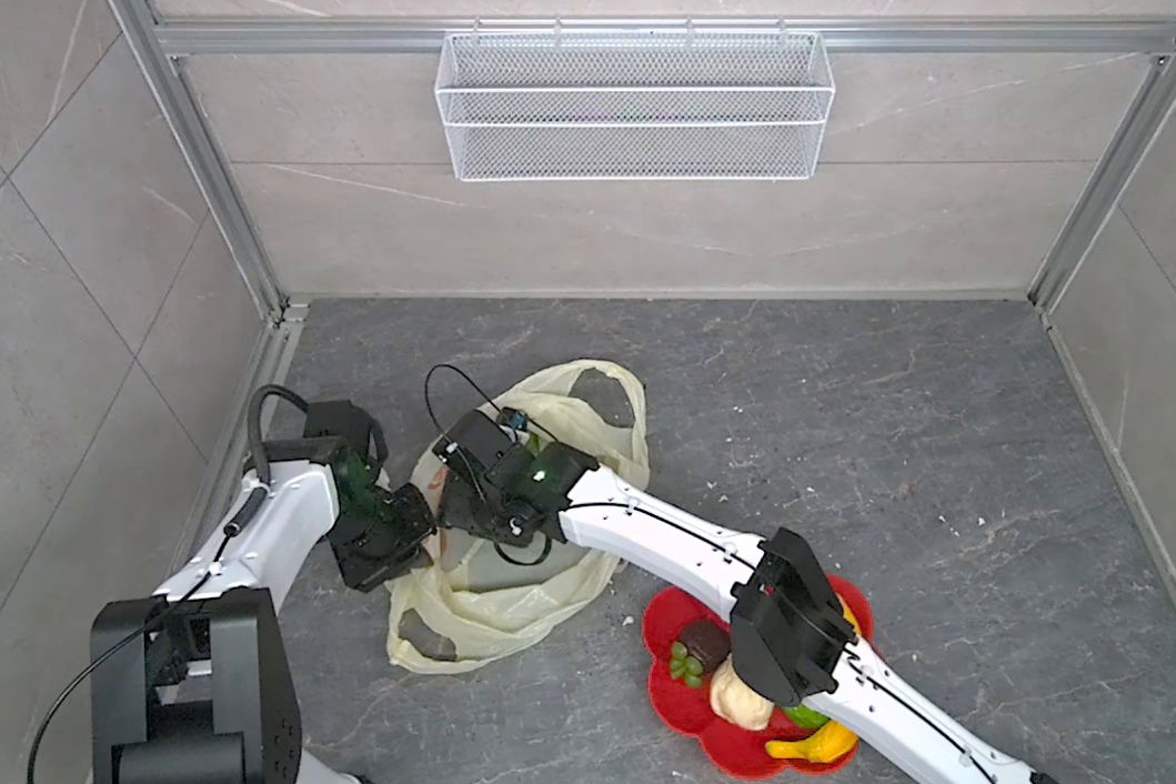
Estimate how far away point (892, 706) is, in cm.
66.6
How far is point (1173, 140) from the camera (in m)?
1.01
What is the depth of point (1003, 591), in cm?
93.6
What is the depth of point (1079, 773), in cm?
81.8
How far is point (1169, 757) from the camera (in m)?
0.82
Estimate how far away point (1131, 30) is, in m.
0.92
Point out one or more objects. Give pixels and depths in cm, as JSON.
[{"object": "white wire mesh basket", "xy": [504, 118], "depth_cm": 95.2}]
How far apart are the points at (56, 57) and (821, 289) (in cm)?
99.8
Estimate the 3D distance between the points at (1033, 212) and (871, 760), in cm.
77.6
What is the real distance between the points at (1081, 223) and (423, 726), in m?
1.07
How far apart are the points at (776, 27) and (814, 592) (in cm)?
62.6
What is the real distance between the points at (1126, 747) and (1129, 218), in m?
0.67
